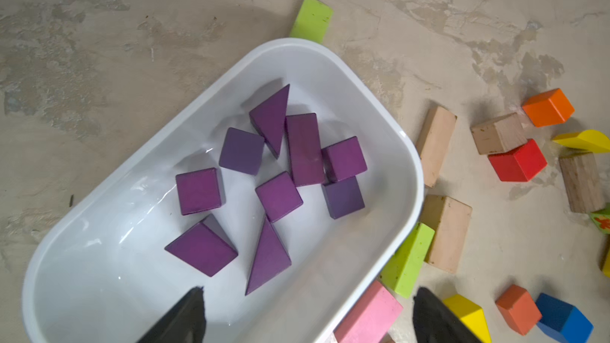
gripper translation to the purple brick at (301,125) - Left by 0.8 centimeters / up by 1.0 centimeters / forward by 14.6 centimeters.
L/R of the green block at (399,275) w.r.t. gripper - Right.
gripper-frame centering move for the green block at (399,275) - Right by 7.6 centimeters / down by 9.5 centimeters.
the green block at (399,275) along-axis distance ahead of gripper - 8.6 centimeters.
